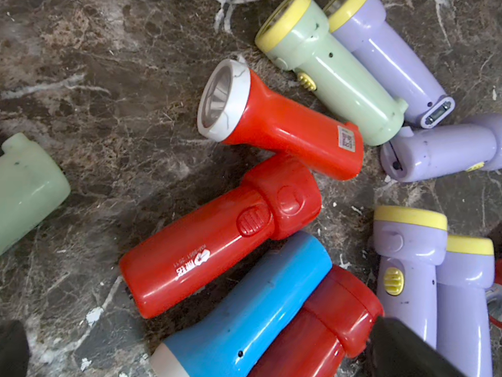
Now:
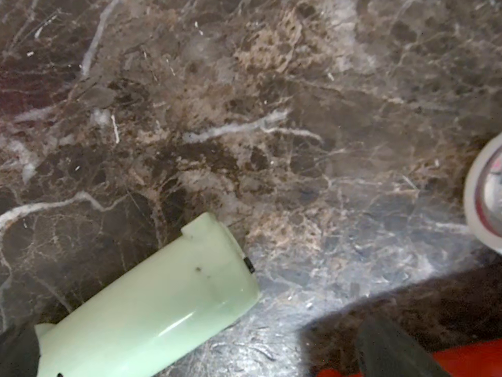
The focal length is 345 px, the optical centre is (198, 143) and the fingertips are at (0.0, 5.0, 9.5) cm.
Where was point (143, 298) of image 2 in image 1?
out of view
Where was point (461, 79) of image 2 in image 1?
[188, 55]
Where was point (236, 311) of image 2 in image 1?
[53, 196]
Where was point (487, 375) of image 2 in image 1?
[217, 208]
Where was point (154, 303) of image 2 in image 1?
out of view
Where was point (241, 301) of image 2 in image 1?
[56, 186]
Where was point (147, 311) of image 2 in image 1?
out of view
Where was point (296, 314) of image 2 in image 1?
[104, 217]
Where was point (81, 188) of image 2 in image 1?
out of view
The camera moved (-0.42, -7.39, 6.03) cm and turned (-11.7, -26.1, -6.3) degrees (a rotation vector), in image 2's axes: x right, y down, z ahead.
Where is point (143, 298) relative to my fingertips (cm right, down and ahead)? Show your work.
Same point in image 1: out of view, so can't triangulate
Depth ~ 12.7 cm
Right of the camera ~ -2.0 cm
Down from the camera ~ 5.3 cm
From the fingertips = (right, down, depth) - fingertips = (-2.0, 5.3, 12.7) - (0.0, 5.0, 9.5) = (-2.0, 0.3, 3.2) cm
Is that point where the fingertips would close? no
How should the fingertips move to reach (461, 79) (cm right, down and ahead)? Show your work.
Same point in image 1: (188, 55)
Lens distortion: small
Corrected for the turn = (188, 55) rotated by (11.7, 26.1, 6.3) degrees = (378, -32)
Disparity in y = -32 - 79 = -111 px
Pixels from centre = -32 - 143 = -175 px
Depth = (focal length * move down - pixels from centre * move ahead) / disparity = (345 * (-7.39) - (-175) * 6.03) / (-111) = (-2549.55 - (-1055.25)) / (-111) = -1494.3 / (-111) = 13.5 cm
Right of the camera ~ 10.4 cm
Down from the camera ~ -2.3 cm
From the fingertips = (right, down, depth) - fingertips = (10.4, -2.3, 13.5) - (0.0, 5.0, 9.5) = (10.4, -7.3, 4.0) cm
Is that point where the fingertips would close? no
